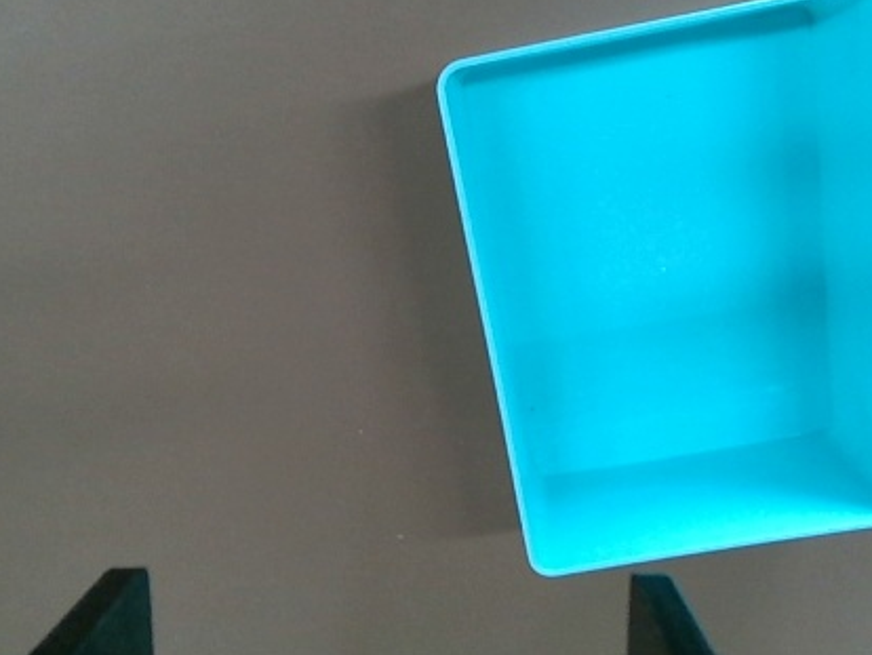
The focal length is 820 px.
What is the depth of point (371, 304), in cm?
56.4
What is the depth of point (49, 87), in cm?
52.2
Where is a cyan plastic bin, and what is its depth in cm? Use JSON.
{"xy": [687, 186], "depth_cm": 53.3}
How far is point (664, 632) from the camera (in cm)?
12.5
